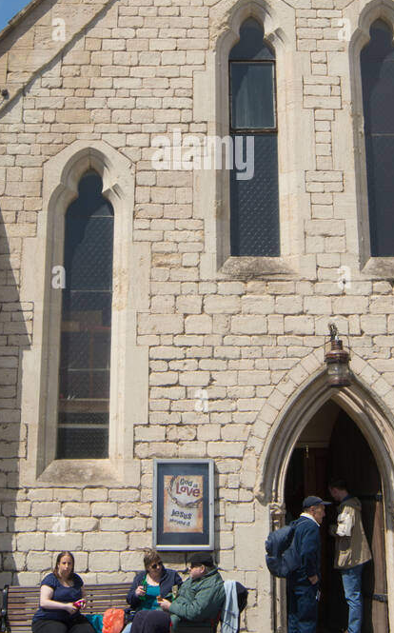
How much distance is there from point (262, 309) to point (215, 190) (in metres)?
1.50

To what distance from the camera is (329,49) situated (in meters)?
11.0

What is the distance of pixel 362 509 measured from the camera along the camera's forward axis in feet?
36.8

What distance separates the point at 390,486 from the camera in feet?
34.3

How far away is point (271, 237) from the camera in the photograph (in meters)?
10.9

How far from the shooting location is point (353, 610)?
419 inches

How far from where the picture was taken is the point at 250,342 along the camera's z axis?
34.0 feet

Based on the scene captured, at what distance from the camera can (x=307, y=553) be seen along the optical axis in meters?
8.78

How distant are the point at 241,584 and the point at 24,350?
3412 millimetres

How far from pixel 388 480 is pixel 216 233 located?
335 cm

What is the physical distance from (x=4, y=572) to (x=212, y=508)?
7.43 ft

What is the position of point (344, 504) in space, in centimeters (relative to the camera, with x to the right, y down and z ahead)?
(170, 213, 1089)

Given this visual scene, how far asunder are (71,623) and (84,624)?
119 millimetres

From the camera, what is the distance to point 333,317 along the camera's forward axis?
10.5m

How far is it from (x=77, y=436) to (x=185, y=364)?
1.45 m

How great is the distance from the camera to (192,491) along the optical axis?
10.1 m

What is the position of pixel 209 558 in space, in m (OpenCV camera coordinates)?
(0.12, 2.23, 8.90)

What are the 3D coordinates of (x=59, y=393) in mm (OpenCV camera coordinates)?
(-1543, 849, 10501)
